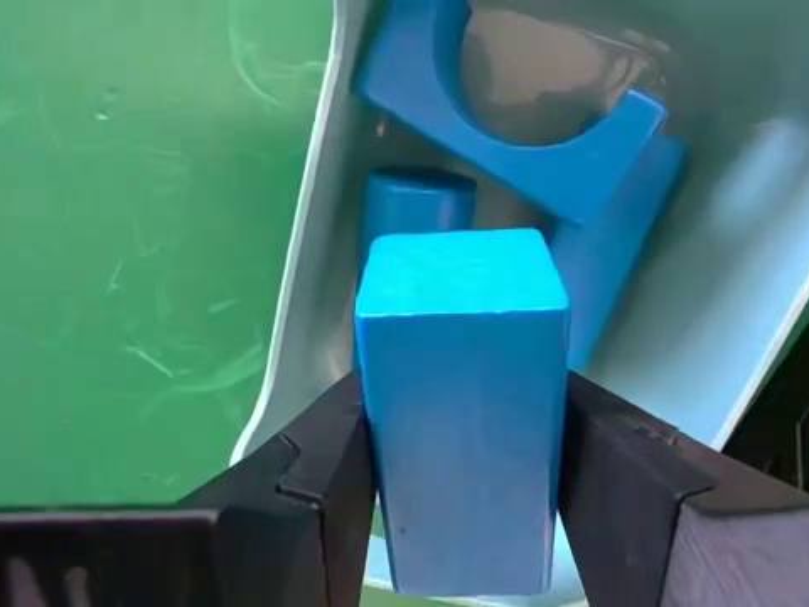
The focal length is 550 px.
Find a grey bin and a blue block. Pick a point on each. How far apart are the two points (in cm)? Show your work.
Grey bin: pixel (781, 76), depth ≈ 12.4 cm
Blue block: pixel (462, 302), depth ≈ 7.7 cm
Offset across the image ≈ 9.2 cm
Depth offset = 12.4 − 7.7 = 4.7 cm
Total distance = √(offset across the image² + depth offset²) = √(9.2² + 4.7²) = 10.3 cm
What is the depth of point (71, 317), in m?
0.186
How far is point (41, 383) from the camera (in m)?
0.197
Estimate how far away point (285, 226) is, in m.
0.170
